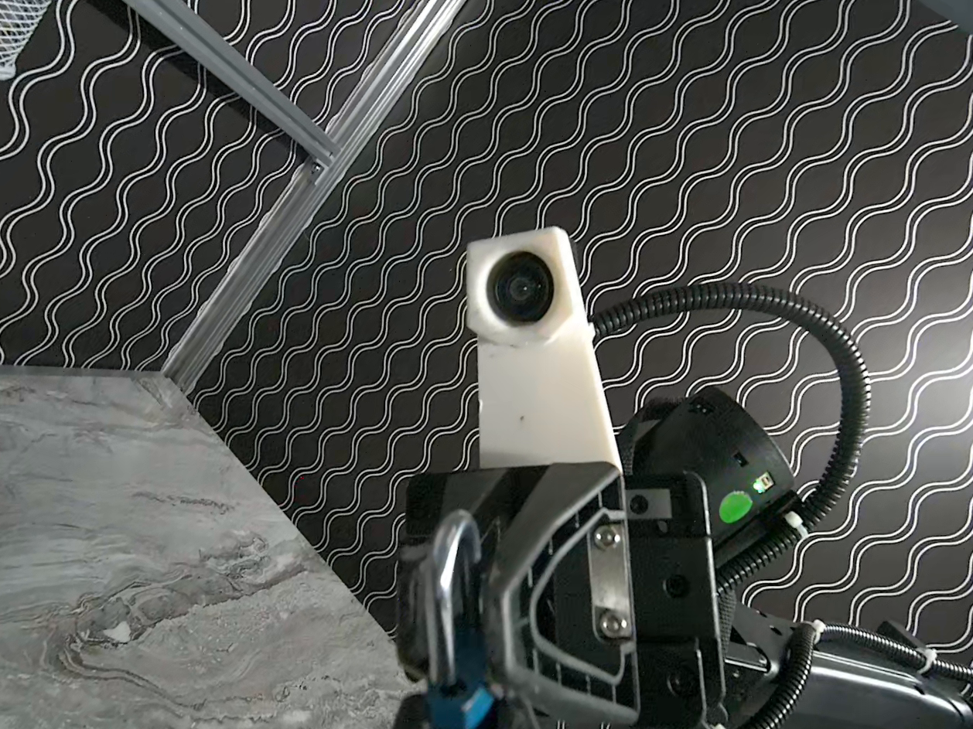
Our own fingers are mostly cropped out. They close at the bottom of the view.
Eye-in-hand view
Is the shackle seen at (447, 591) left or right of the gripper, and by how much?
left by 0.3 centimeters
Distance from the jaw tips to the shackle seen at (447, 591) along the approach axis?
approximately 0.5 centimeters
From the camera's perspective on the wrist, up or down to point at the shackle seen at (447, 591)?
up
